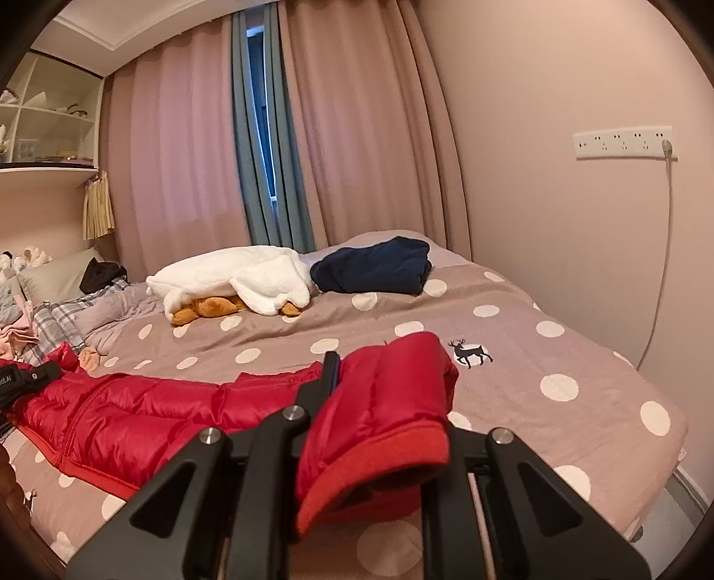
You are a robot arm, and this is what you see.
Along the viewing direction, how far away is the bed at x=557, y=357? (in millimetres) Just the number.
385

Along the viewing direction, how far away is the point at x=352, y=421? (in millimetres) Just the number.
66

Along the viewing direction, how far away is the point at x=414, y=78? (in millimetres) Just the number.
1214

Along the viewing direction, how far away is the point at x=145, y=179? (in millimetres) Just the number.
1232

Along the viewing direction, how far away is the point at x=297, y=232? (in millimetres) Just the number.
1440

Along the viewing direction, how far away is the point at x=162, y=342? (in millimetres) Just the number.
709

